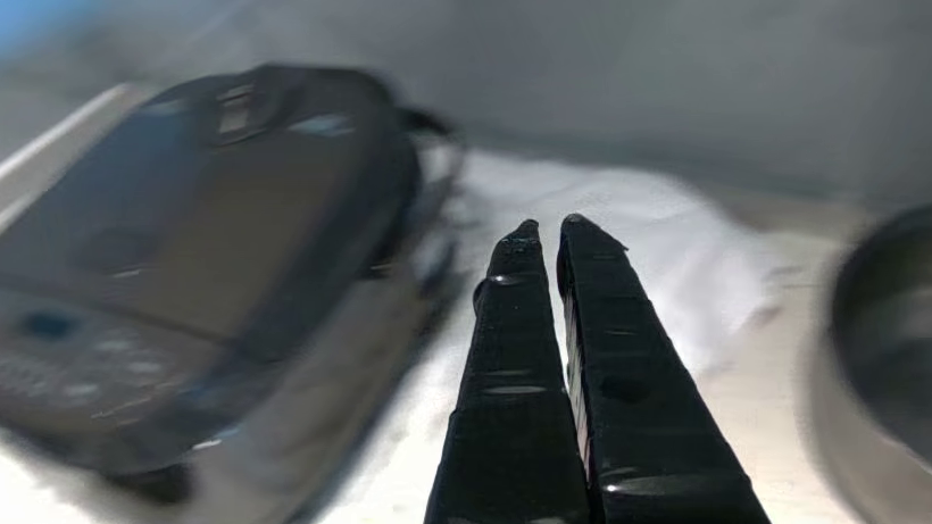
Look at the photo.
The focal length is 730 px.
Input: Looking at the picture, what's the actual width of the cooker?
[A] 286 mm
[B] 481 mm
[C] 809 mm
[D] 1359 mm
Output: A
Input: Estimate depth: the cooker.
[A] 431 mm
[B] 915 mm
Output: A
